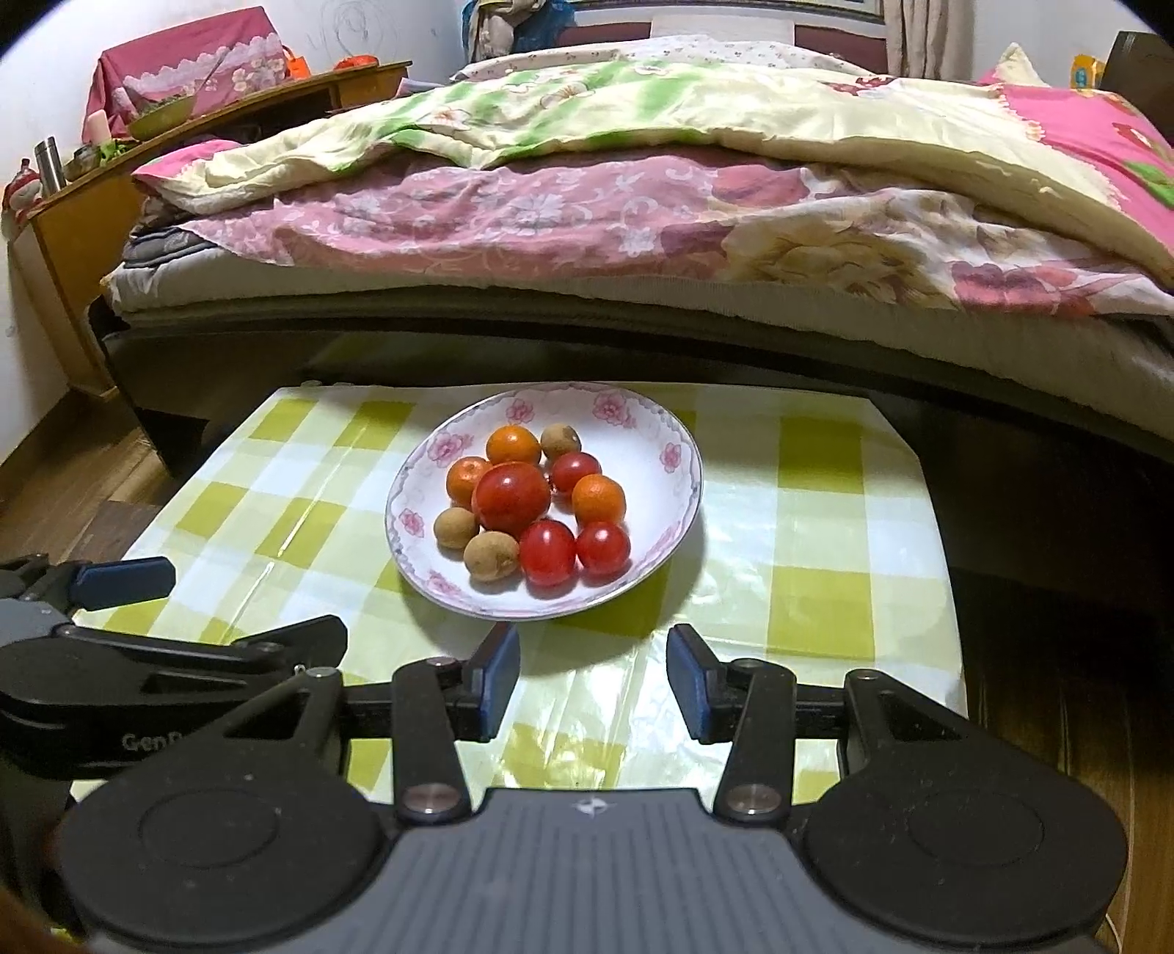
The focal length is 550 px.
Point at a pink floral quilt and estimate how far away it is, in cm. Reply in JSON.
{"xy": [687, 213], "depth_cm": 28.5}
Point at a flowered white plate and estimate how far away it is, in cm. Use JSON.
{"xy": [642, 445], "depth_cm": 33.5}
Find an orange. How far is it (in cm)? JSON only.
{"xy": [596, 498], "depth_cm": 28.6}
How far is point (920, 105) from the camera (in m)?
0.384
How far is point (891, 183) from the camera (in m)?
0.260
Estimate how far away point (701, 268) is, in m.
0.290
